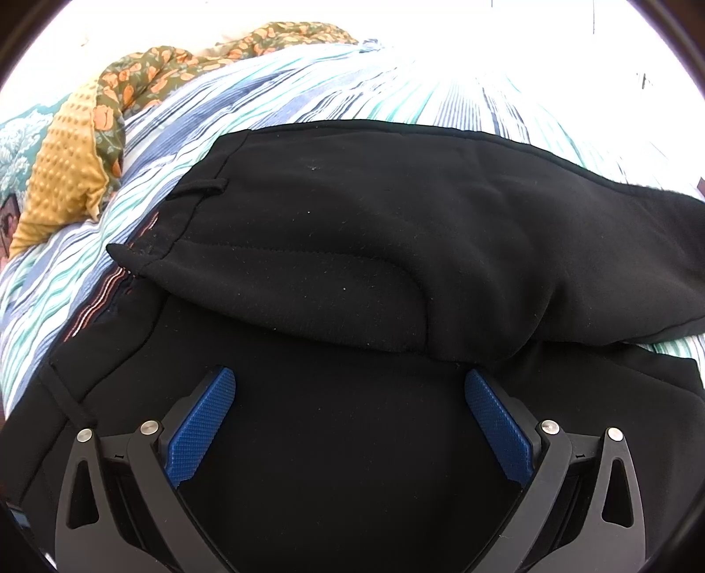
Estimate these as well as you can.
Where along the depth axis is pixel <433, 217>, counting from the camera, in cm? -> Approx. 11.3 cm.
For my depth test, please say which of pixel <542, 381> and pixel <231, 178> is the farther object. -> Pixel <231, 178>.
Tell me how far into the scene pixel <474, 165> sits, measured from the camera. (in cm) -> Approx. 16.2 cm.
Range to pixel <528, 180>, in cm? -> Approx. 15.1 cm.
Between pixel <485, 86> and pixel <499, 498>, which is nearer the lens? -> Pixel <499, 498>.
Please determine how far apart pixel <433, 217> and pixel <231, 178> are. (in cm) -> Approx. 12.8 cm.
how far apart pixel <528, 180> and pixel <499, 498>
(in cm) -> Approx. 19.1 cm.
